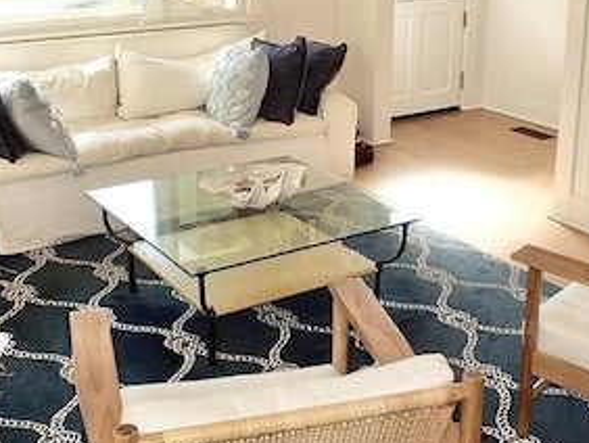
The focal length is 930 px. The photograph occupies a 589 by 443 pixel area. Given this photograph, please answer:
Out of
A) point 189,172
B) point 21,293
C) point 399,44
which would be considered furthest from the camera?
point 399,44

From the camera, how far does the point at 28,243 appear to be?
438 centimetres

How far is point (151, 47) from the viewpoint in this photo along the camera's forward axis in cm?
528

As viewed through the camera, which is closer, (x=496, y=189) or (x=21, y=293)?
(x=21, y=293)

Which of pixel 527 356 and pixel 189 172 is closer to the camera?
pixel 527 356

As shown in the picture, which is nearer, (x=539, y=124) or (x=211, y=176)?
(x=211, y=176)

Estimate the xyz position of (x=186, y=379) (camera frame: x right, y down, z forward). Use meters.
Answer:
(-0.37, 0.55, 3.30)

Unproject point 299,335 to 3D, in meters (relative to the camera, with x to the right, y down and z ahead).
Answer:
(0.02, 0.43, 3.61)

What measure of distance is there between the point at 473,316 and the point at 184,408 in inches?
86.9

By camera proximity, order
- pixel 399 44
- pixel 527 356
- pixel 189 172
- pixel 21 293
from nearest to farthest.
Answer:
pixel 527 356
pixel 21 293
pixel 189 172
pixel 399 44

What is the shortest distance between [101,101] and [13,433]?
2.25 meters

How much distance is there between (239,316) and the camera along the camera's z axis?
148 inches

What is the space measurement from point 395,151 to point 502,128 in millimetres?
972

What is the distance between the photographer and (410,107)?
6.76m

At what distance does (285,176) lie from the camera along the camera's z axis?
3.98m

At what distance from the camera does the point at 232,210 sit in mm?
3815

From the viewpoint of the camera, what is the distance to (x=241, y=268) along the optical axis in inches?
140

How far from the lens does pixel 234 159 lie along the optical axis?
4.82 meters

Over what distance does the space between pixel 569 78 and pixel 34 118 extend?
8.44ft

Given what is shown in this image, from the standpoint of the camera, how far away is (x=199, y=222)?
3.70 m

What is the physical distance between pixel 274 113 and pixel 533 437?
2.47 metres

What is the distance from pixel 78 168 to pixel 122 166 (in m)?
0.25

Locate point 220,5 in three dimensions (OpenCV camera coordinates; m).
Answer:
(-0.46, -1.33, 5.67)
